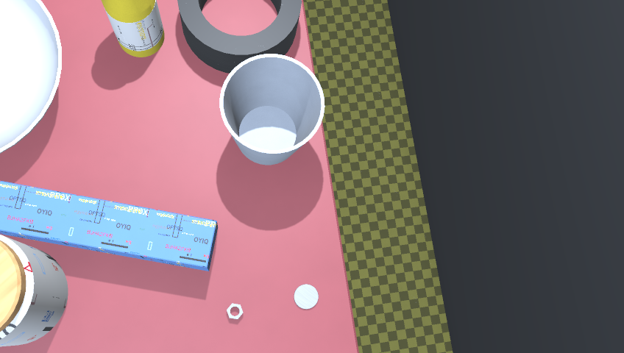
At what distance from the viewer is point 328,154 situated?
1.390 meters

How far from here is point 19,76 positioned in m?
0.614

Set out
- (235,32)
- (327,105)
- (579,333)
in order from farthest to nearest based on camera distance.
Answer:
(327,105), (579,333), (235,32)

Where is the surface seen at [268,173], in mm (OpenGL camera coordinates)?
(-40, 3, -625)

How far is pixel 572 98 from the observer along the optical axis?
0.778m

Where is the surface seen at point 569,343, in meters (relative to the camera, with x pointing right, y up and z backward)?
(0.330, -0.213, -0.854)

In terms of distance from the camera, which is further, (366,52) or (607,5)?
(366,52)

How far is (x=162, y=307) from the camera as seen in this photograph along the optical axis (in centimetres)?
58.8

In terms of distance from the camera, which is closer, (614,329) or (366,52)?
(614,329)

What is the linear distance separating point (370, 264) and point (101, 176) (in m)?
0.823

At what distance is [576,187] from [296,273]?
385 mm

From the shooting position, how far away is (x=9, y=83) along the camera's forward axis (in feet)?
2.009

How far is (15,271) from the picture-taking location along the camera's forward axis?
1.511ft

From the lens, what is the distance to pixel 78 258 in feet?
1.933

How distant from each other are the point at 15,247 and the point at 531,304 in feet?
2.354

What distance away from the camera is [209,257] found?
56.4 centimetres

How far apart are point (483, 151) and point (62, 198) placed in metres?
0.693

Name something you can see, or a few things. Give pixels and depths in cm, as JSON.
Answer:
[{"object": "cup", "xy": [271, 107], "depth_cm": 63.5}]
